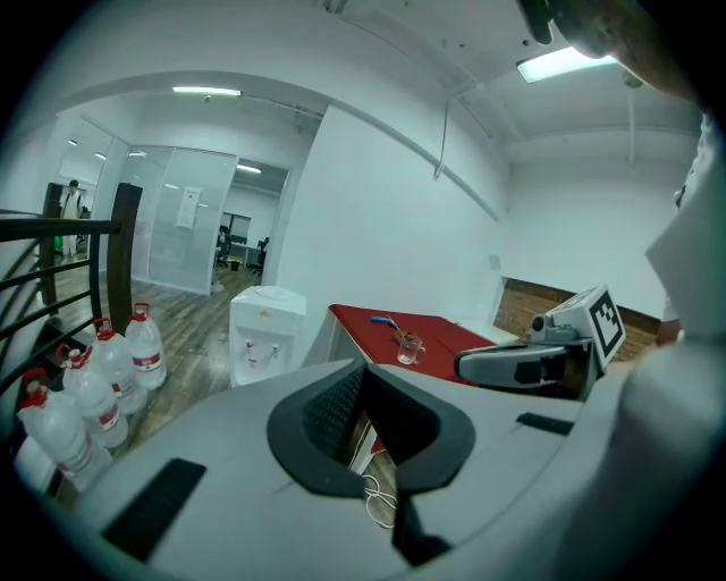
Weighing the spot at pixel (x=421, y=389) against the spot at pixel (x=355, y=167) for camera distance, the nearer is the spot at pixel (x=421, y=389).
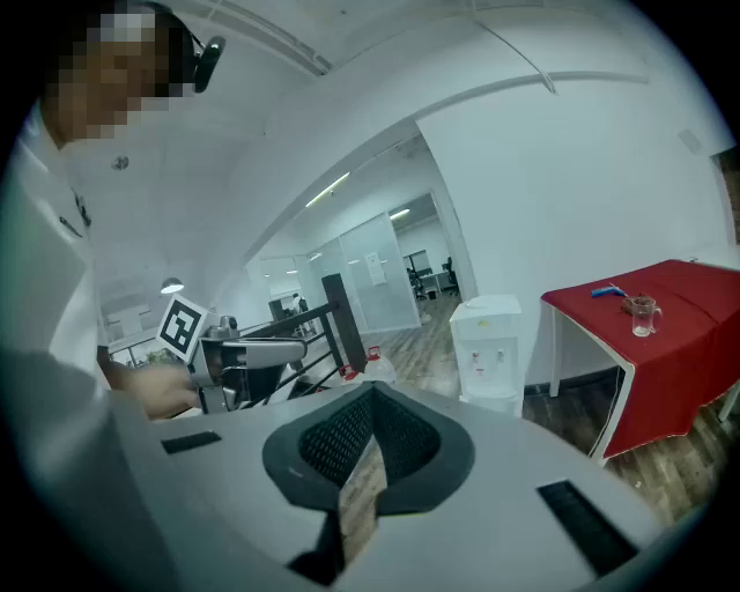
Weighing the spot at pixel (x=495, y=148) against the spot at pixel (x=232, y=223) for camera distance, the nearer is the spot at pixel (x=495, y=148).
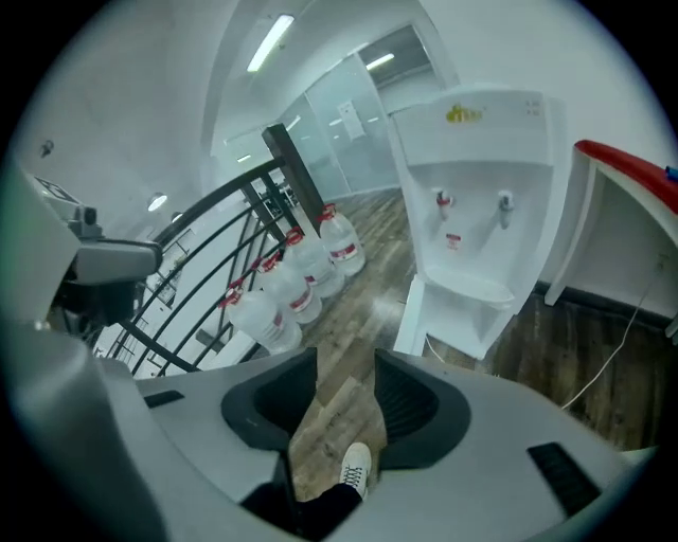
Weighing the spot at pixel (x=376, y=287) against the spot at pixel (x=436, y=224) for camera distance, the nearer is the spot at pixel (x=436, y=224).
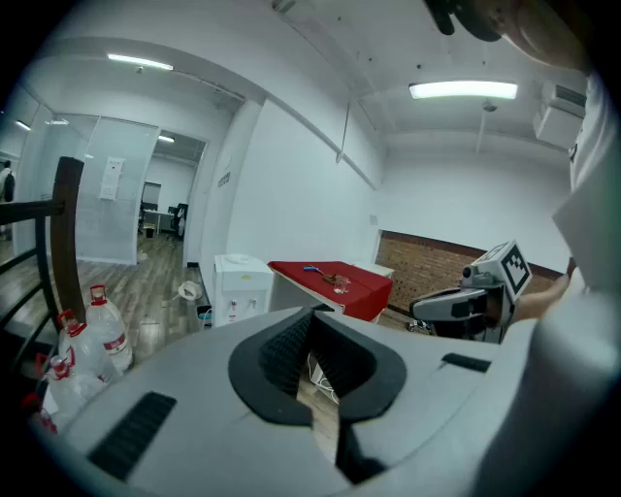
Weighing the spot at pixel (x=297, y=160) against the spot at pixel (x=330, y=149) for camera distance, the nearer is the spot at pixel (x=297, y=160).
